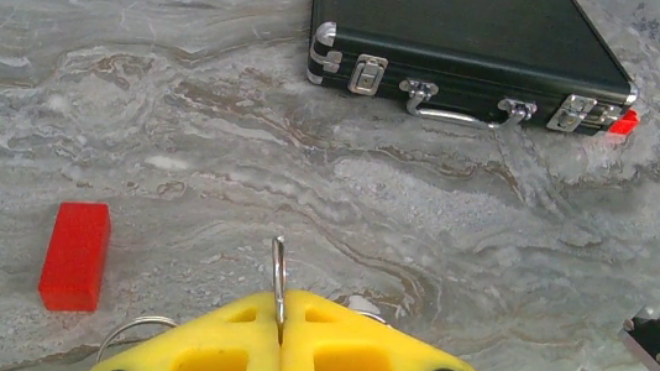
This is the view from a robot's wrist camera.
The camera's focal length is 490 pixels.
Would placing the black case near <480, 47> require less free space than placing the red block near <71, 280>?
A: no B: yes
A: no
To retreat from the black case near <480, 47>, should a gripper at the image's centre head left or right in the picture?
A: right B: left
B: left
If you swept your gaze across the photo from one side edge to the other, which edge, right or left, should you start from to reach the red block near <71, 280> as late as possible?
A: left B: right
B: right
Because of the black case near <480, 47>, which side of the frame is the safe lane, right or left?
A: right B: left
B: left
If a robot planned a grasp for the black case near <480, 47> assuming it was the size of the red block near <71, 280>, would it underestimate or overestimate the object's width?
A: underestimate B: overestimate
A: underestimate
